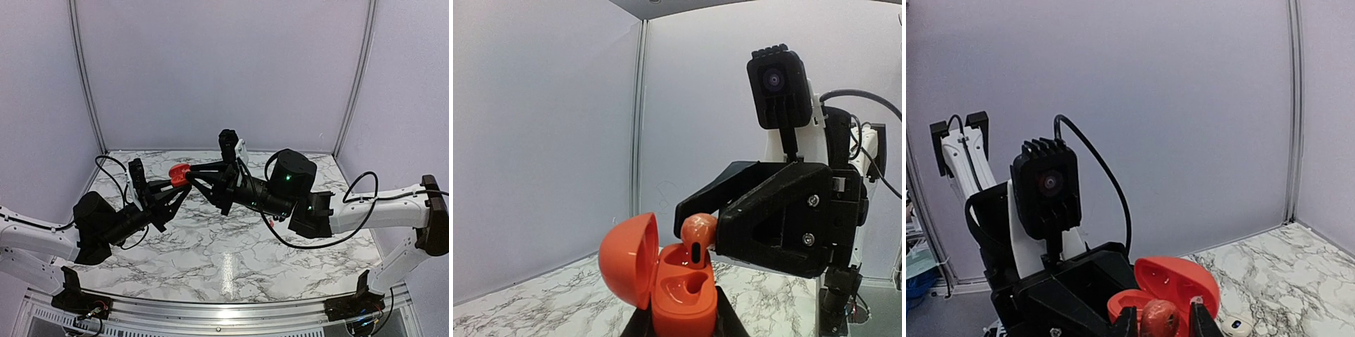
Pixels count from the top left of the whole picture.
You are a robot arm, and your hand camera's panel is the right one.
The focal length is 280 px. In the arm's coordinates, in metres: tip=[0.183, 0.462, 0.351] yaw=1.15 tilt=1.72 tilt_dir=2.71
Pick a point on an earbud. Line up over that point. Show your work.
Earbud: at (1237, 327)
Going straight down, the gripper lands at: (1164, 318)
Gap right in the picture ≈ 0.110 m
Gap up in the picture ≈ 0.263 m, after correcting for the viewing angle (in raw pixels, the point is below the landing spot)
Picture right, in the arm's axes = (cos(yaw), sin(yaw)) = (cos(1.15), sin(1.15)) = (0.408, 0.913)
Picture up, in the arm's axes = (-sin(yaw), cos(yaw)) = (-0.913, 0.408)
Move = gap right * picture right + gap up * picture up = 0.110 * (0.408, 0.913) + 0.263 * (-0.913, 0.408) = (-0.195, 0.208) m
New position = tip + move = (0.183, 0.462) + (-0.195, 0.208) = (-0.012, 0.670) m
Length of the move = sqrt((-0.195)^2 + 0.208^2) = 0.285 m
Already lined up (within 0.02 m)? 0.285 >= 0.02, so no
